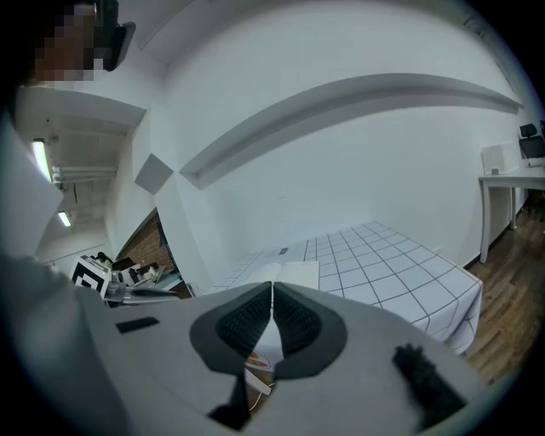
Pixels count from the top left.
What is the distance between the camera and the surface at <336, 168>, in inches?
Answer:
About 23.9 in from the camera.
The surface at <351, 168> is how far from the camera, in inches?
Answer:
Somewhere near 23.1 in.
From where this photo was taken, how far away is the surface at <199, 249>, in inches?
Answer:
About 29.7 in.
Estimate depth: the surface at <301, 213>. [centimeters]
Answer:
About 70.9 cm from the camera.
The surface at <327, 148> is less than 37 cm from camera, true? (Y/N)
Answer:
N
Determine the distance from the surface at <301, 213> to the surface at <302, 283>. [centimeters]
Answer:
Looks like 43.2 cm.
